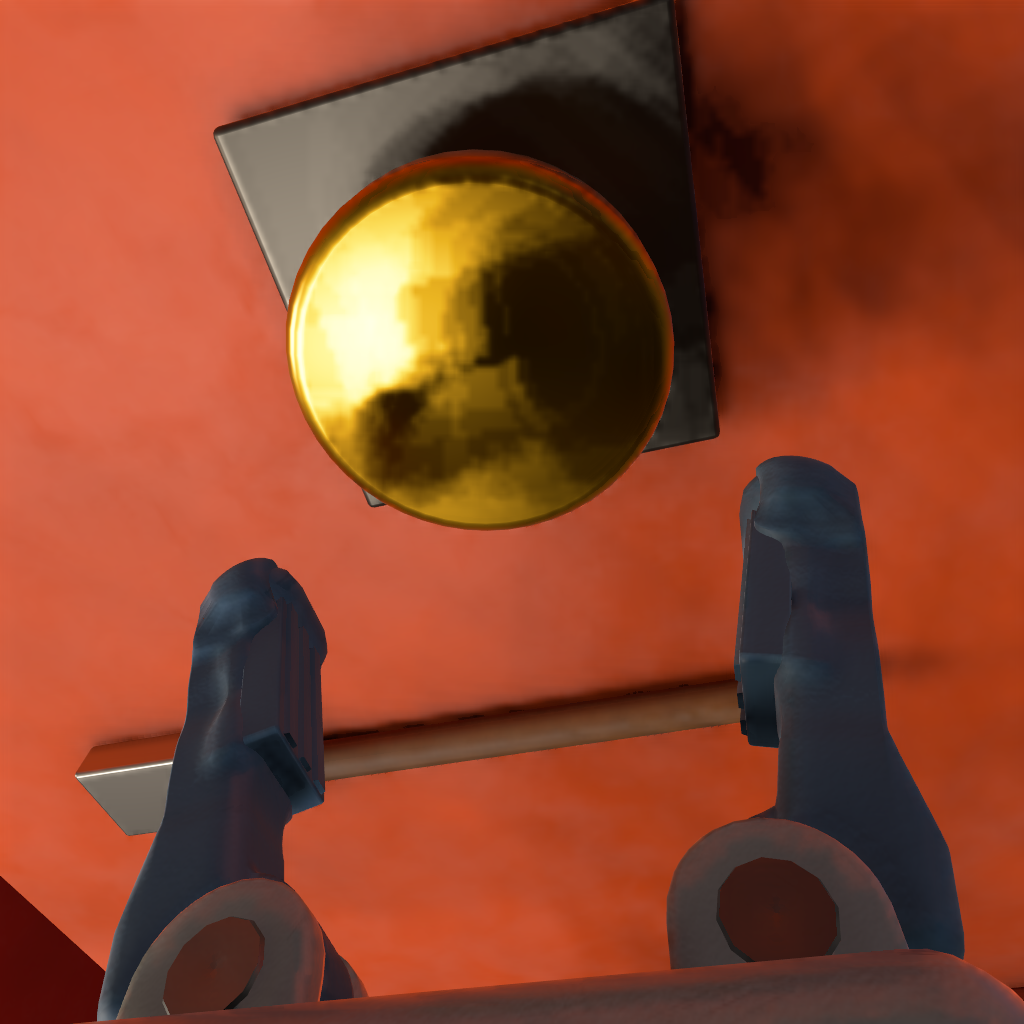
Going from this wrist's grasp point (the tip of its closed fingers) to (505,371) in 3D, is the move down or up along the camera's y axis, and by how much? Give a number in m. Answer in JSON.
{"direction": "up", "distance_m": 0.037}

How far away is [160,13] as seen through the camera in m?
0.17

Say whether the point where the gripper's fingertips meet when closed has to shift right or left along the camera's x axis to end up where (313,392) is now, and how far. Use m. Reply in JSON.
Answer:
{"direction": "left", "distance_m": 0.042}

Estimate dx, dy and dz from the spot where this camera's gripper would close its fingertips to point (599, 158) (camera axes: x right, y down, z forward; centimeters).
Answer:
(2.0, -9.2, 4.8)

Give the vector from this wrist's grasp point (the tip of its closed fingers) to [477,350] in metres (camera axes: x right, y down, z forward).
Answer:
(-0.008, -0.040, 0.020)

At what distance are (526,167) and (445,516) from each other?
7.5 cm

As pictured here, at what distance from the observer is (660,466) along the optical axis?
9.01 inches

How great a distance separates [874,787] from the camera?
2.62 inches

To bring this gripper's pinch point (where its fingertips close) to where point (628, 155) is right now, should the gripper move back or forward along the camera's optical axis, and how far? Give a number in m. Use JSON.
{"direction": "forward", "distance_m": 0.047}

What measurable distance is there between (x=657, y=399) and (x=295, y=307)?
0.07 meters

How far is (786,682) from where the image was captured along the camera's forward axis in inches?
3.14

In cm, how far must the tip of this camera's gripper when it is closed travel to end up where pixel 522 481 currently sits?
3.9

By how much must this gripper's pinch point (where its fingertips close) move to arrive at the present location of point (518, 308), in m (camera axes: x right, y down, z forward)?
(0.000, -0.047, 0.016)

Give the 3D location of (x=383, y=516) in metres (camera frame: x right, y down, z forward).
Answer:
(-0.043, 0.002, 0.242)

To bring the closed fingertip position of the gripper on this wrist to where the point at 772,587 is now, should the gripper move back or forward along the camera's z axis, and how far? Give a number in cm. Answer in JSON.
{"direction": "back", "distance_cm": 3.2}

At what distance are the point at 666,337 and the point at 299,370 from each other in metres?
0.07

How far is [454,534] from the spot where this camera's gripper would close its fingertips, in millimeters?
124

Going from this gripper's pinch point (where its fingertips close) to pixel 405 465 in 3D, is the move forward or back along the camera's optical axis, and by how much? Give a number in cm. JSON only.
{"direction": "forward", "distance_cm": 3.5}

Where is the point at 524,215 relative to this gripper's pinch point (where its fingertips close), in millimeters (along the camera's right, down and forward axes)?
(1, -62, 7)

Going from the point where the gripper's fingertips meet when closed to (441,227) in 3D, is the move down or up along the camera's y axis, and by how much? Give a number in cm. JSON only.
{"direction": "up", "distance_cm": 6.0}
